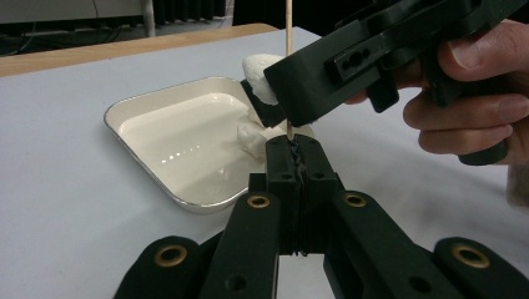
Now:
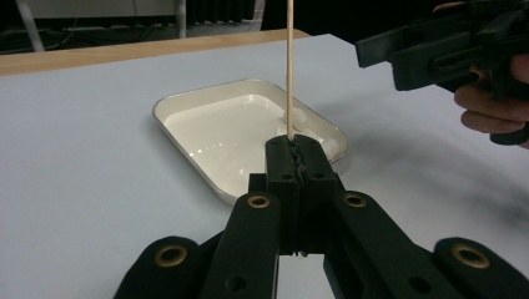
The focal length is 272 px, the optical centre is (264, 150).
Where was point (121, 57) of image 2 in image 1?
[74, 62]
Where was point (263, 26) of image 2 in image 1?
[235, 22]
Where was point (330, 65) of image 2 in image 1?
hidden
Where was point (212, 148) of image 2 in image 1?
[172, 154]
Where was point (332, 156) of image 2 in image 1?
hidden
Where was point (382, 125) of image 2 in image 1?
[352, 116]
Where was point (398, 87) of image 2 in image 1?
moved
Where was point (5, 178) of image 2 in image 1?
out of view
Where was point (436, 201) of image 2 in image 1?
[407, 190]
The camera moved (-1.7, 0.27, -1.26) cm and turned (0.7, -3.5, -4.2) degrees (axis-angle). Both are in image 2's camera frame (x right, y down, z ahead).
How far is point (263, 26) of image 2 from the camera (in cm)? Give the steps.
In image 1: (235, 22)
Lens distortion: small
With the camera's turn undone = (235, 22) rotated by (-0.7, 3.5, 4.2) degrees = (261, 25)
Shift in x = 261 - 263 = -2 px, too small to triangulate
Depth ≈ 143.1 cm
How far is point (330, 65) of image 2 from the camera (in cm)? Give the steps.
In image 1: hidden, so can't triangulate
Depth ≈ 45.6 cm
